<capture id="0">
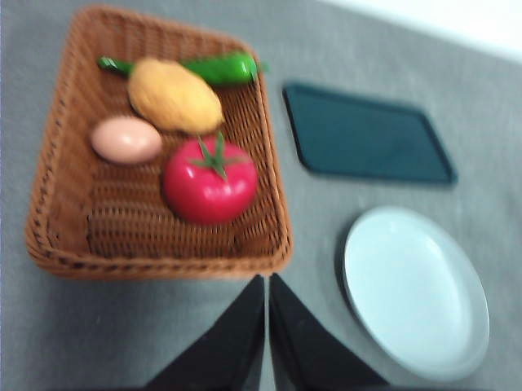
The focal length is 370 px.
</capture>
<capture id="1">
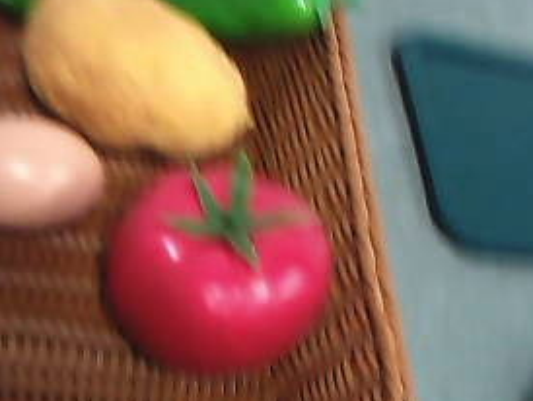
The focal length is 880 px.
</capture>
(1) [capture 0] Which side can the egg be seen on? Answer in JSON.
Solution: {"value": "left"}
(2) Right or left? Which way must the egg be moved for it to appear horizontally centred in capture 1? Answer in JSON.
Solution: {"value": "right"}
